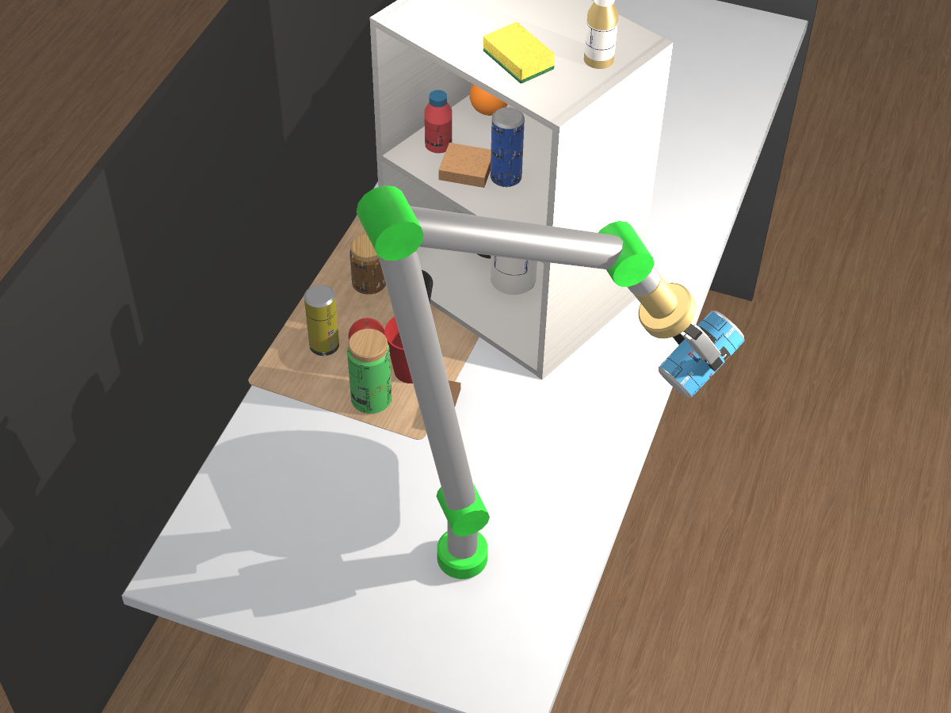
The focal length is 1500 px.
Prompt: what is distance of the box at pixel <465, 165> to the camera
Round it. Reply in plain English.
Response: From the lens, the box at pixel <465, 165> is about 251 centimeters away.

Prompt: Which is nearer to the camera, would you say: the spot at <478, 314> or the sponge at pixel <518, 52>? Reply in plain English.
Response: Measured from the camera, the closer of the spot at <478, 314> and the sponge at pixel <518, 52> is the sponge at pixel <518, 52>.

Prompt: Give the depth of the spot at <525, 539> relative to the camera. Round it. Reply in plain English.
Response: The photo places the spot at <525, 539> at a depth of 240 centimeters.

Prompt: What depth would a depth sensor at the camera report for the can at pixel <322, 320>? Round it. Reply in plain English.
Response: The z-distance from the camera to the can at pixel <322, 320> is 257 centimeters.

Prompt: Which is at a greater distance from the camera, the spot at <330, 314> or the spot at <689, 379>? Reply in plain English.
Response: In terms of distance to the camera, between the spot at <330, 314> and the spot at <689, 379> the larger belongs to the spot at <330, 314>.

